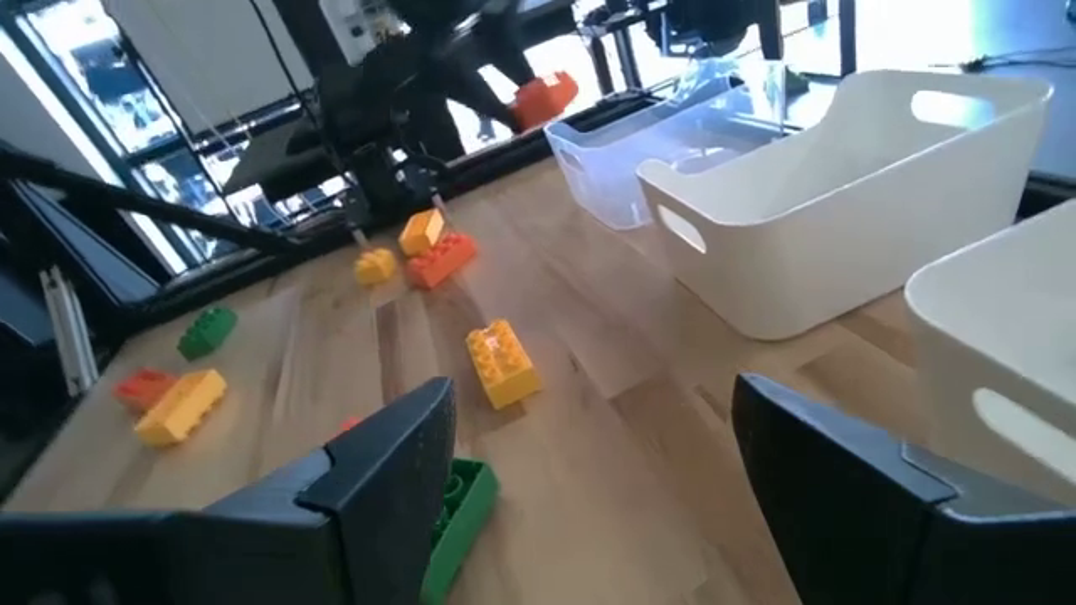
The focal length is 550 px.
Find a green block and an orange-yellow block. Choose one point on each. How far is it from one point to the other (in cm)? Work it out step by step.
Green block: pixel (210, 328), depth ≈ 56.4 cm
Orange-yellow block: pixel (498, 355), depth ≈ 35.2 cm
Offset across the image ≈ 32.0 cm
Depth offset = 56.4 - 35.2 = 21.2 cm
Distance = sqrt(offset across the image^2 + depth offset^2) = sqrt(32.0^2 + 21.2^2) = 38.4 cm
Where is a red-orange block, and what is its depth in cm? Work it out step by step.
Position in the image: (446, 257)
Edges: (412, 281), (470, 237)
Span in pixels = sqrt((470 - 412)^2 + (281 - 237)^2) = 73 px
True span ≈ 7.0 cm
Distance from the camera = focal length * true span / span in pixels = 550 * 7.0 / 73 = 52.7 cm
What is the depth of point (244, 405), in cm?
44.2
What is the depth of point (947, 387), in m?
0.183
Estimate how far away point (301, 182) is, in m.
1.011
